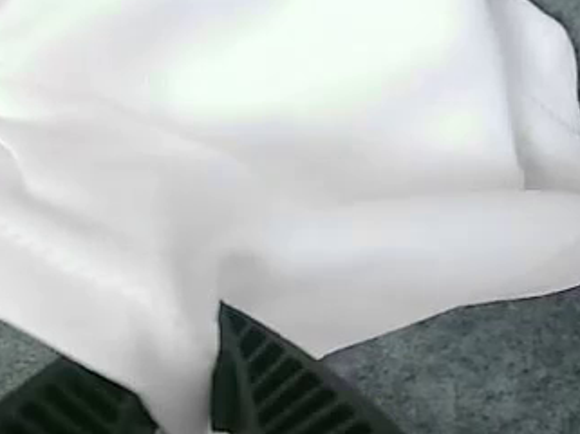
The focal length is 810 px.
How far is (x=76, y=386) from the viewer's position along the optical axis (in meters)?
0.11

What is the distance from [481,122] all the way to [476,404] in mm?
103

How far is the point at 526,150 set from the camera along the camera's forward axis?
0.599 ft

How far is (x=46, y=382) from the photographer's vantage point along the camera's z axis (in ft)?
0.35

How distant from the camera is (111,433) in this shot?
0.10 meters

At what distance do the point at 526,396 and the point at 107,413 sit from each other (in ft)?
0.56

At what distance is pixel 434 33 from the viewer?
16.7 cm

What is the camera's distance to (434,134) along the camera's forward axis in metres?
0.17

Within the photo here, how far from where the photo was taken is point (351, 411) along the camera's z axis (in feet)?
0.35

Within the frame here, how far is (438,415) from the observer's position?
245mm

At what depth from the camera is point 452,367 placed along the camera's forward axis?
0.778 ft

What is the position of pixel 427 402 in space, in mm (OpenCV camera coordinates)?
(40, 54, 242)

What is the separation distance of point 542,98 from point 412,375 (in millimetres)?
92

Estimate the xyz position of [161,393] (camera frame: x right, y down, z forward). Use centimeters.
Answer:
(-1.8, 2.5, 11.6)

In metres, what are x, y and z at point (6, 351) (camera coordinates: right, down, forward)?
(-0.080, 0.038, 0.228)
